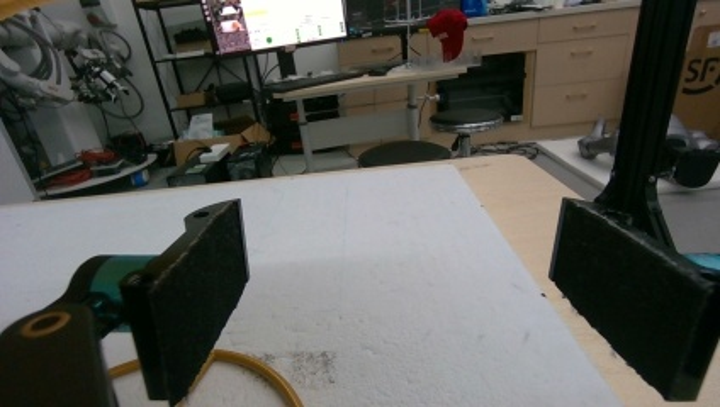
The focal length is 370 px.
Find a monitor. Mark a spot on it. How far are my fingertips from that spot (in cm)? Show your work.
Where the fingertips would meet: at (388, 224), depth ≈ 11.2 cm
Monitor: at (253, 26), depth ≈ 162.6 cm
Forward = object depth - fingertip depth = 162.6 - 11.2 = 151.4 cm
Right of the fingertips ≈ -47.7 cm
Down from the fingertips ≈ -78.9 cm
Distance = sqrt(forward^2 + right^2 + down^2) = sqrt(151.4^2 + (-47.7)^2 + (-78.9)^2) = 177.3 cm
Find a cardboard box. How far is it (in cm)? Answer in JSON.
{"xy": [698, 89], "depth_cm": 209.6}
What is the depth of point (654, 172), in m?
1.016
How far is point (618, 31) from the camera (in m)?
2.351
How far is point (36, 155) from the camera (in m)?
2.254
